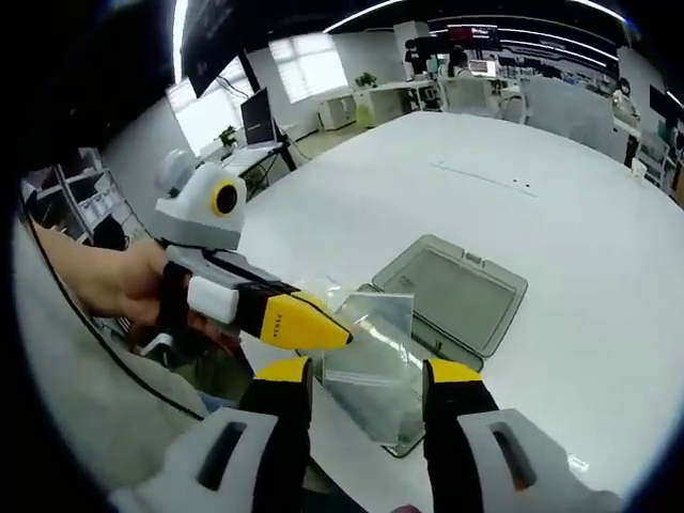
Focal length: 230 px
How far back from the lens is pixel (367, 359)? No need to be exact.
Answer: about 12 centimetres
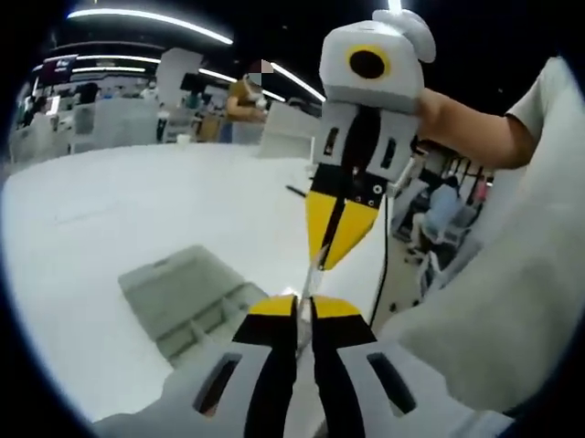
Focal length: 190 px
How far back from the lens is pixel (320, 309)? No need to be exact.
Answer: about 9 centimetres
